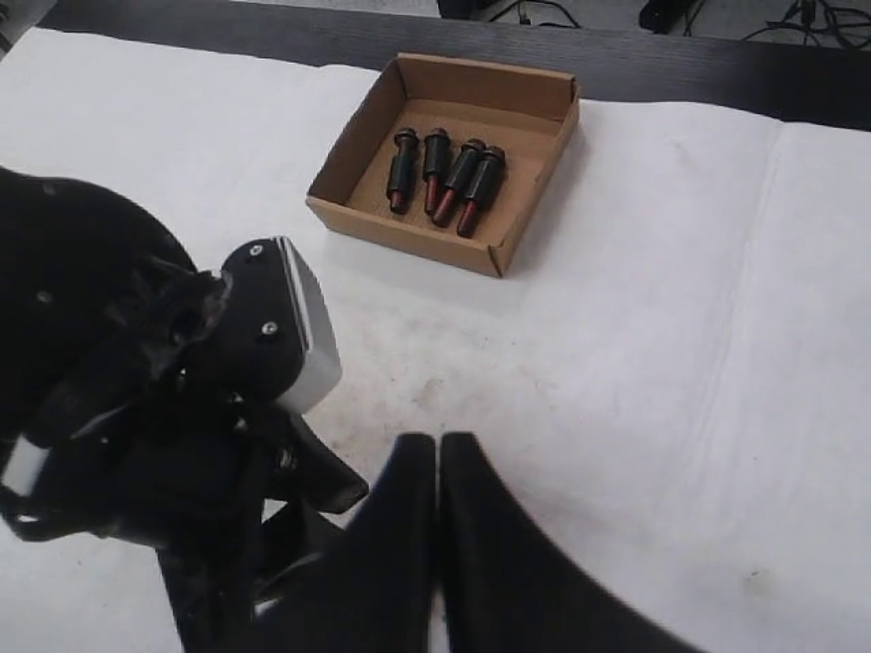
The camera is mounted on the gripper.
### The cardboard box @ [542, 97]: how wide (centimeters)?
16.4 cm

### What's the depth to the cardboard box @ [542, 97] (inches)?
19.7 in

